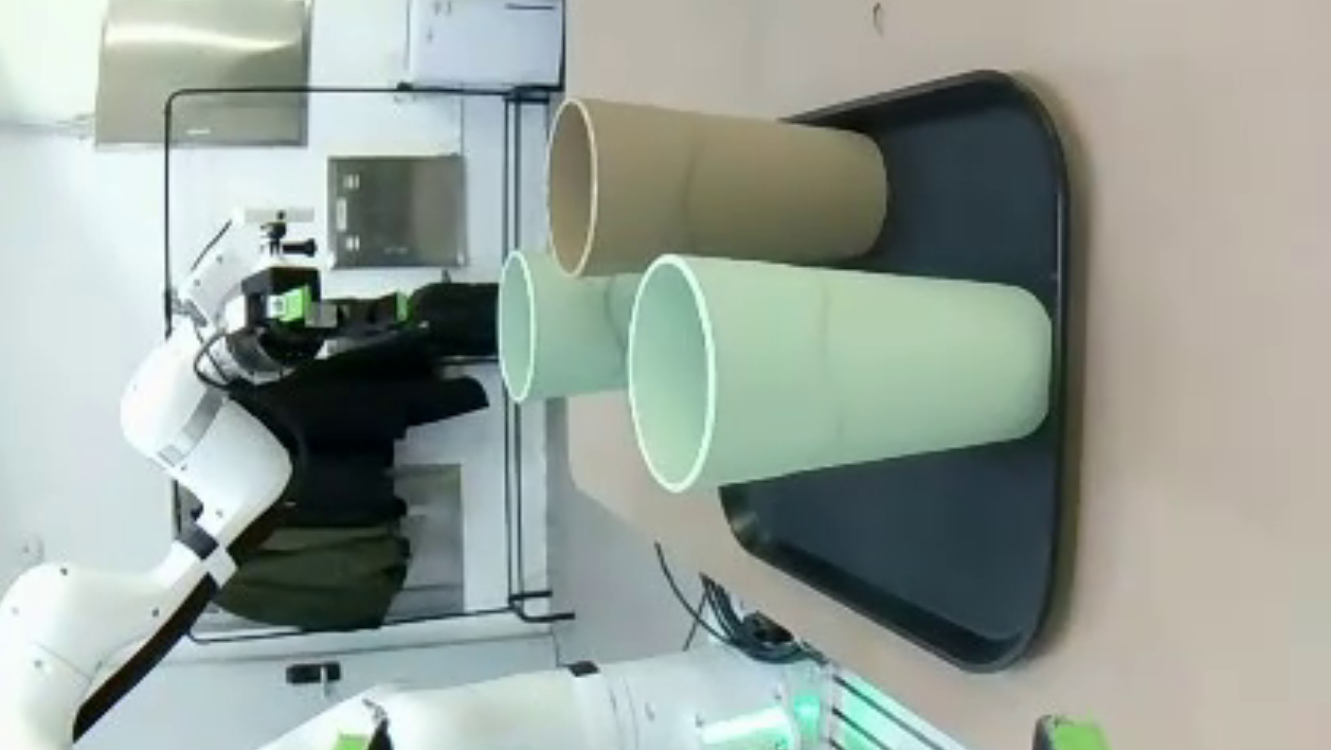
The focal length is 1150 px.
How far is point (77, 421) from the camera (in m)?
3.78
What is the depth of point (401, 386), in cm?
398.7
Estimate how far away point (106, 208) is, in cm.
373.1
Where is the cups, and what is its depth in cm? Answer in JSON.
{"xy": [856, 376], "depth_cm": 40.9}
